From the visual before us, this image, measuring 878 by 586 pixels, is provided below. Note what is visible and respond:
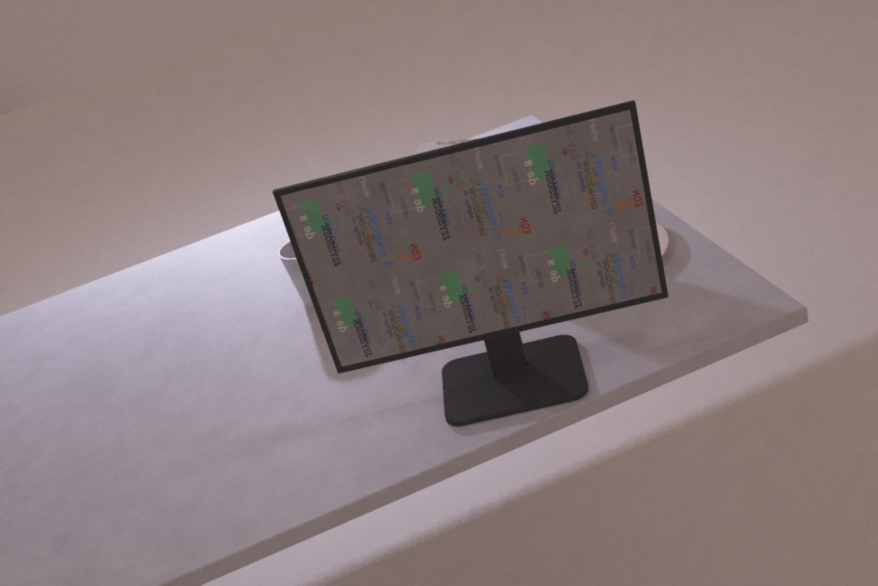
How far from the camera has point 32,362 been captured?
217.3 cm

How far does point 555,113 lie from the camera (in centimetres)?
418.7

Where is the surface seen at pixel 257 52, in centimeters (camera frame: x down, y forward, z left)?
(-126.2, 585.6, 95.4)

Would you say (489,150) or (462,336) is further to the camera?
(462,336)

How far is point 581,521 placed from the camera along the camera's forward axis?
2.323 metres

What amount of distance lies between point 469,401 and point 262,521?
35.4 cm

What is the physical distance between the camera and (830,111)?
3634mm

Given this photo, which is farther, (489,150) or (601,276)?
(601,276)

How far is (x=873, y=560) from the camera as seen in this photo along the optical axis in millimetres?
2048

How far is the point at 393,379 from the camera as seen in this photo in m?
1.810

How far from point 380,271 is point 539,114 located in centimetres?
271.7

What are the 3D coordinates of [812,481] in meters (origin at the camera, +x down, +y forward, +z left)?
(0.381, 2.256, -0.757)

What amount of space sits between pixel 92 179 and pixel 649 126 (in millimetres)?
2434

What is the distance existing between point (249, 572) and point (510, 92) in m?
2.574

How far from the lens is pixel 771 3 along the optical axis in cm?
460.1

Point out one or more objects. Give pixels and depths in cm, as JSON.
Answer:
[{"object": "monitor", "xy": [483, 255], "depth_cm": 160.5}]

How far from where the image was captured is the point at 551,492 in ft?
7.945
